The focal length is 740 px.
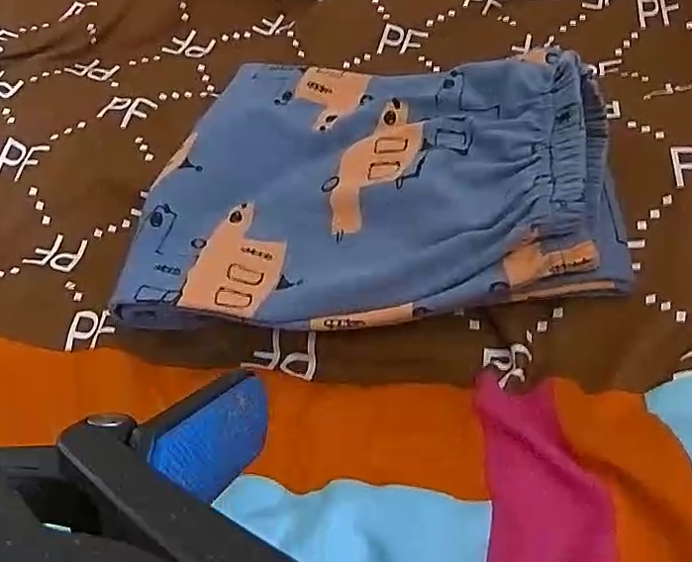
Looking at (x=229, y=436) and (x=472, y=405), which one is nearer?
(x=229, y=436)

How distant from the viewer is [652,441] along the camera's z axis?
224 millimetres

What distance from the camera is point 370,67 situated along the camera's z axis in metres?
0.52

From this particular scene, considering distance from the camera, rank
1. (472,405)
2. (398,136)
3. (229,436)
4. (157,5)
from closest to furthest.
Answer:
(229,436) < (472,405) < (398,136) < (157,5)

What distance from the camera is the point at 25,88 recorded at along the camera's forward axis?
447mm

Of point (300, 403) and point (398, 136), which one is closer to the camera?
point (300, 403)

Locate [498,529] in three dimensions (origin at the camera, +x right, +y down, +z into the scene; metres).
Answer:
(0.044, 0.077, 0.215)

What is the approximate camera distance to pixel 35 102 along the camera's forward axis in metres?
0.44

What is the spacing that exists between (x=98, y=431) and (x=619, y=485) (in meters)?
0.17

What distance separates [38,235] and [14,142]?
64 millimetres

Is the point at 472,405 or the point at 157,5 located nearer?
the point at 472,405

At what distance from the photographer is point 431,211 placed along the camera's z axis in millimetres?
312

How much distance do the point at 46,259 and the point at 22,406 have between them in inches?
4.28

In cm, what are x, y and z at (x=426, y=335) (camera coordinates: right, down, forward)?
(3.3, 2.3, 31.2)

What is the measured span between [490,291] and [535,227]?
0.03 metres

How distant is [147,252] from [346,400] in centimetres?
11.6

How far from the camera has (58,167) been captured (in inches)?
16.19

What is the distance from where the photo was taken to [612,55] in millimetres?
465

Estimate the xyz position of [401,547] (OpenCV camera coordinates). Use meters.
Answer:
(0.014, 0.080, 0.213)

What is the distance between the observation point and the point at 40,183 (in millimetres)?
406

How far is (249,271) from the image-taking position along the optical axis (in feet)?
1.06

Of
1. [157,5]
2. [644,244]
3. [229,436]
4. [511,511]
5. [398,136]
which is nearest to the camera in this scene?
[229,436]

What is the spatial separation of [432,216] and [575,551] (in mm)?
158
